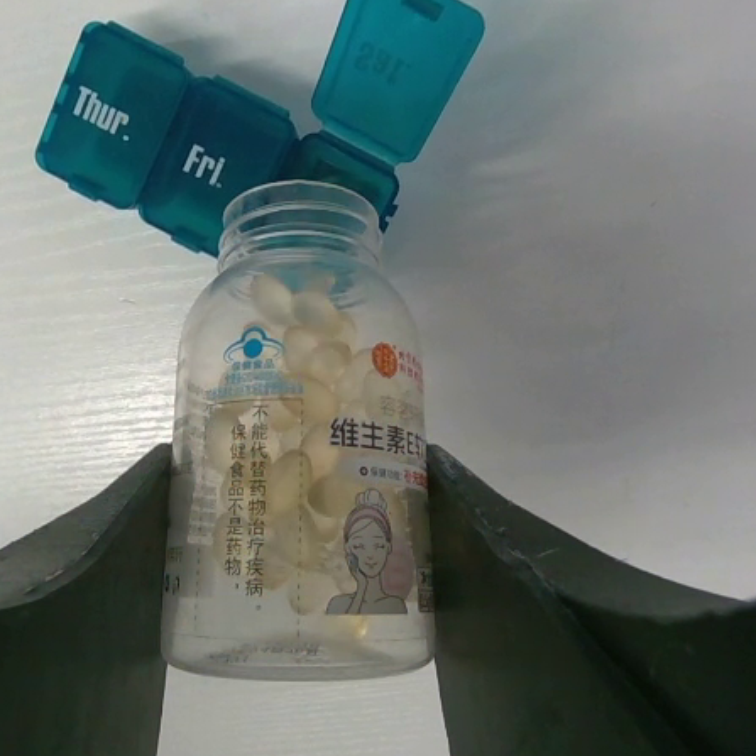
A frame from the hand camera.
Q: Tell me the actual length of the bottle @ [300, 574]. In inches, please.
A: I'd guess 3.6 inches.
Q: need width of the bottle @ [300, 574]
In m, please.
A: 0.047 meters
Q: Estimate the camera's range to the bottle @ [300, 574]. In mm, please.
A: Roughly 105 millimeters from the viewpoint.
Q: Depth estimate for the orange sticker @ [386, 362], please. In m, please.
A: The depth is 0.122 meters.
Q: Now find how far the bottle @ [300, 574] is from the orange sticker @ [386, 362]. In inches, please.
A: Best guess: 1.6 inches.
